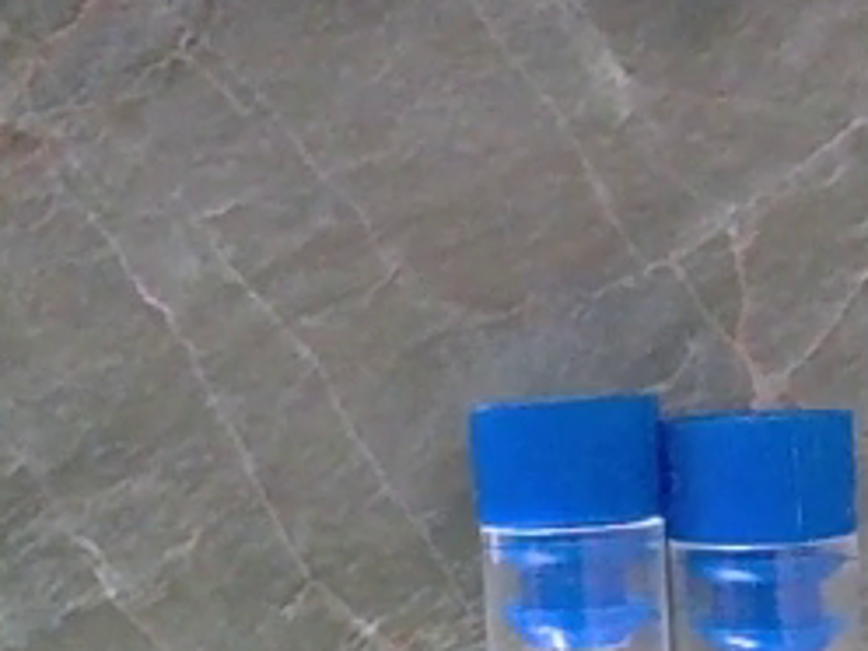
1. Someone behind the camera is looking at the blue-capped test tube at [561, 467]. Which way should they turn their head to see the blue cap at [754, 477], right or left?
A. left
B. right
B. right
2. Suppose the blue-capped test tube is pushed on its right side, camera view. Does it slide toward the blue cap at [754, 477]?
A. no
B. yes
A. no
